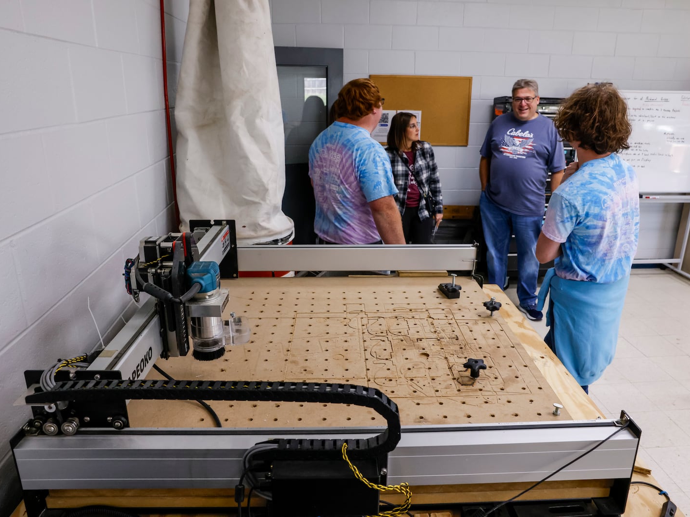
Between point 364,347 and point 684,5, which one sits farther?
point 684,5

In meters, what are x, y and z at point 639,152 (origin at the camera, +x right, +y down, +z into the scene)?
(2.44, -0.88, 4.02)

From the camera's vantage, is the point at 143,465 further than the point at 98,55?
No

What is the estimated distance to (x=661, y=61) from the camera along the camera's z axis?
3.97 meters

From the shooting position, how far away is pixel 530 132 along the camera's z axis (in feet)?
11.2

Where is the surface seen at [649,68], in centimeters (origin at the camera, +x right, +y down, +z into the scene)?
(249, -156, 398)

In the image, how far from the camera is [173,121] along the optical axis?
194 centimetres

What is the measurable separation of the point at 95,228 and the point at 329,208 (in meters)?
1.21

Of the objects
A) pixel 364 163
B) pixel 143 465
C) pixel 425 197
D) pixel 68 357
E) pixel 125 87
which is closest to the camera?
pixel 143 465

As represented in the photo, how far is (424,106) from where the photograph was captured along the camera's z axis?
391 centimetres

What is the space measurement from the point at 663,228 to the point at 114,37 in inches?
184

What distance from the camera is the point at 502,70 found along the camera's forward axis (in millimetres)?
3885

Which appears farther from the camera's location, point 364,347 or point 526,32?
point 526,32

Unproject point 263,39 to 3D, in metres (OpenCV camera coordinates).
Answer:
(-0.29, -0.78, 1.75)

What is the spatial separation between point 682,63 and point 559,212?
346 cm

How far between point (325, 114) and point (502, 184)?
4.73 ft

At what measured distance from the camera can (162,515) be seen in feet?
2.86

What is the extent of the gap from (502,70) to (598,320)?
2.78 meters

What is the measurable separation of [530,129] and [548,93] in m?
0.74

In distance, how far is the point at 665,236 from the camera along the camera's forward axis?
14.6 ft

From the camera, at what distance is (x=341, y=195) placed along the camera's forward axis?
7.29 feet

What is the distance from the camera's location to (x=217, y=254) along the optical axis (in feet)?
4.51

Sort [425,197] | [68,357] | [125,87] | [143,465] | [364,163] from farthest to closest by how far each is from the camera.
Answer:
[425,197]
[364,163]
[125,87]
[68,357]
[143,465]
